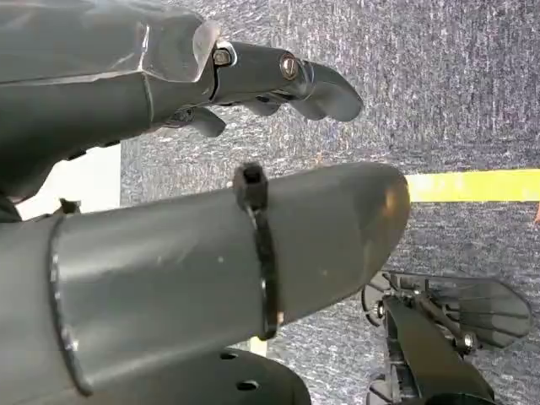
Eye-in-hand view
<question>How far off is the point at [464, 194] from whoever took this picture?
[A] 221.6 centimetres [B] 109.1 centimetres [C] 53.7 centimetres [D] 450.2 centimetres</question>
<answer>[C]</answer>
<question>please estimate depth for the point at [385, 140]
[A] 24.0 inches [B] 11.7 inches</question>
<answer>[A]</answer>
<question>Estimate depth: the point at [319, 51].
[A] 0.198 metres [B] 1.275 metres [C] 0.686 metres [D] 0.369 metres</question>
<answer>[C]</answer>
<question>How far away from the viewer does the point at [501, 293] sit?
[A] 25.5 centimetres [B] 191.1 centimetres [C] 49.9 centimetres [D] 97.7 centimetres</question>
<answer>[C]</answer>
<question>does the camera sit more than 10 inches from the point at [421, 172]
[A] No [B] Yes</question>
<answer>[B]</answer>
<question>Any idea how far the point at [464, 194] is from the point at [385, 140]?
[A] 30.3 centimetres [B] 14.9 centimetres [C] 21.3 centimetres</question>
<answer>[B]</answer>
